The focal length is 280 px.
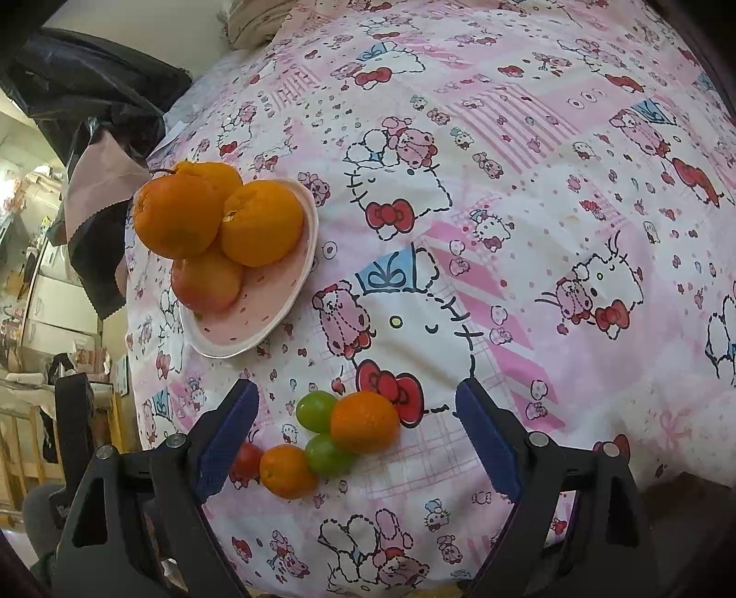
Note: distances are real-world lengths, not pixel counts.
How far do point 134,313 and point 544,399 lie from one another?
574 mm

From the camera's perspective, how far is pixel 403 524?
0.469ft

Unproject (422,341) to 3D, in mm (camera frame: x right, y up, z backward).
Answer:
(43, -24, -183)

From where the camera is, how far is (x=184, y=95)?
86.7 centimetres

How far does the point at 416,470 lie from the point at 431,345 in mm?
84

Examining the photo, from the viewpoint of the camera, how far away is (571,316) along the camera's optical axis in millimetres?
142

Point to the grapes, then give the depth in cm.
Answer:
(315, 410), 18.9 cm

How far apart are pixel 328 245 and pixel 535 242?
0.169 metres

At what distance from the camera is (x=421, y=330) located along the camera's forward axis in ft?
0.608

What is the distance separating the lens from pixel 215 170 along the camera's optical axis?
239 mm

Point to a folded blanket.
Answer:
[258, 23]

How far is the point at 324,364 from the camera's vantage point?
219 millimetres

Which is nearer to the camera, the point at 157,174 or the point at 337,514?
the point at 337,514

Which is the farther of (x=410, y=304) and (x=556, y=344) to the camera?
(x=410, y=304)

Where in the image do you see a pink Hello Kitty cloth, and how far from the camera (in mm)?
(506,207), 177 mm

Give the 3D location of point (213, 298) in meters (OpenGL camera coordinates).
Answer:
(-0.137, 0.007, -0.247)

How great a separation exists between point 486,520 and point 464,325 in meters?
0.131

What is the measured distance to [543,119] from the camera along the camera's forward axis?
16.5 cm

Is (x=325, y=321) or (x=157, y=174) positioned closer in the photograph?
(x=325, y=321)

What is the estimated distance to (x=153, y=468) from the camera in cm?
5.5
